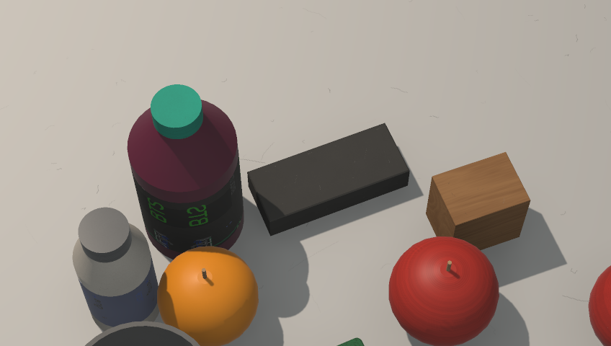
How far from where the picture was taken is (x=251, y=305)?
824 mm

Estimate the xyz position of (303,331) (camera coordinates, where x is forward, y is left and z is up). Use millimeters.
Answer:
(859, 1, -102)

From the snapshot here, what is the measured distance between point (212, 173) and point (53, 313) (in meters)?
0.157

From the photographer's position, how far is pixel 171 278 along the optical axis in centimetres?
82.0

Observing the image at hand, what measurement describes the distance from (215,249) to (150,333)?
0.274 feet

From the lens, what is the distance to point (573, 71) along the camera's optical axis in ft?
3.142

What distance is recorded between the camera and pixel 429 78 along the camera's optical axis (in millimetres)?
955

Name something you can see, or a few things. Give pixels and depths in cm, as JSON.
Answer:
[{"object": "bottle", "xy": [186, 172], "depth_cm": 79.2}, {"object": "box", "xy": [328, 179], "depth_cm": 88.9}]

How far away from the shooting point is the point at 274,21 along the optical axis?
97.9cm

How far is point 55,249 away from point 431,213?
0.829 ft

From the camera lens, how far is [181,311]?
0.812m

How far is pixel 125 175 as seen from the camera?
0.916 m

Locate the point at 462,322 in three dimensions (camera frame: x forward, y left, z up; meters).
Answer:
(0.809, -0.096, -0.091)

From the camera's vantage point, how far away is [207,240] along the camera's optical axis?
2.817 ft

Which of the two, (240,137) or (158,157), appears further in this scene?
(240,137)

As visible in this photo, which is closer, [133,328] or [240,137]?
[133,328]

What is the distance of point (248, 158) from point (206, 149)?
0.434 ft

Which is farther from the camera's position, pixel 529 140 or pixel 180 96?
pixel 529 140
